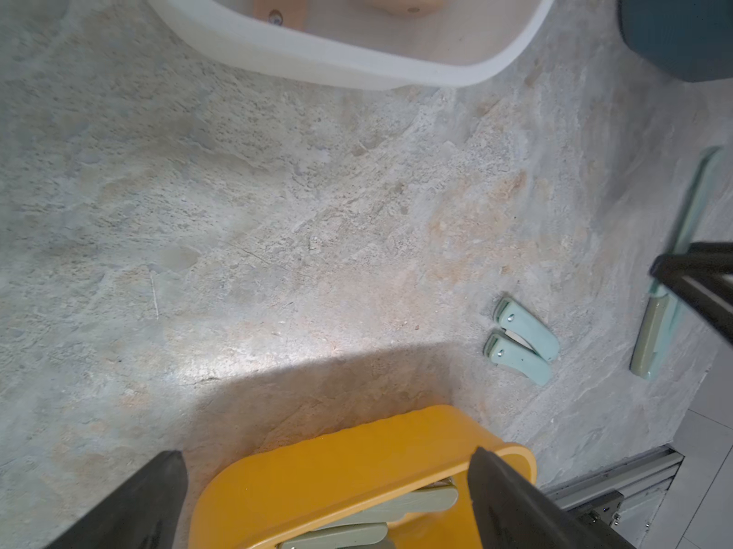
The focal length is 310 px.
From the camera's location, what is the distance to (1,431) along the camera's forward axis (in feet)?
0.391

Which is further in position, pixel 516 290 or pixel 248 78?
pixel 516 290

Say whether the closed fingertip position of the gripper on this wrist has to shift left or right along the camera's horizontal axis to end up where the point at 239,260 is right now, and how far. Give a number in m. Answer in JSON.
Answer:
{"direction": "left", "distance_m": 0.056}

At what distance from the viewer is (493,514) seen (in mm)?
81

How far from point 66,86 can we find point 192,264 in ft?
0.260

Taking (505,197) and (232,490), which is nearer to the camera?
(232,490)

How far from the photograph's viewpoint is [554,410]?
14.27 inches

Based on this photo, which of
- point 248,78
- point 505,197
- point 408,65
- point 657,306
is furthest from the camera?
point 657,306

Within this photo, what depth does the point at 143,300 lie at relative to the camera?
138 mm

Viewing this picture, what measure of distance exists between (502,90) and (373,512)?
0.951ft

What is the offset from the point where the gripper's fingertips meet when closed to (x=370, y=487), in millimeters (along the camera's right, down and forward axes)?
(13, 54, 72)

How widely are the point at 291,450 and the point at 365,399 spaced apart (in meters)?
0.062

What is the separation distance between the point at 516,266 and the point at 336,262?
15.9 centimetres

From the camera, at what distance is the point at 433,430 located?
217mm

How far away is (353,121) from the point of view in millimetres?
169

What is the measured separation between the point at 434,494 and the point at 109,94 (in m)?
0.319

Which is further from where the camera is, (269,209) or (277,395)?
(277,395)

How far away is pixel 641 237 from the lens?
0.343 metres

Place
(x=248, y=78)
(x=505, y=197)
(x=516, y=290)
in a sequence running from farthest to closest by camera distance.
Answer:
1. (x=516, y=290)
2. (x=505, y=197)
3. (x=248, y=78)

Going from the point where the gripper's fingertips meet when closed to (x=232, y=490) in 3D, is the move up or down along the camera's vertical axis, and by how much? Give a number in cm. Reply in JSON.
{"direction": "down", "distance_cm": 5.9}

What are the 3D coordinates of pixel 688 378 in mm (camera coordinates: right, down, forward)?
(486, 150, 531)

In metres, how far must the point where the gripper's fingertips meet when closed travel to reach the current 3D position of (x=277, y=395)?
0.107

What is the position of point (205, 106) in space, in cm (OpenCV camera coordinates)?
(-7.3, -7.1, 13.3)

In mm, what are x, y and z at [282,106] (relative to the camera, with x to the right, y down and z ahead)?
(-42, -77, 149)

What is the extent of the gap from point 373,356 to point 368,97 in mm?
151

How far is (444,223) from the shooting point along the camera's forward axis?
0.218 metres

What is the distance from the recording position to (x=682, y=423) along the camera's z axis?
61.9cm
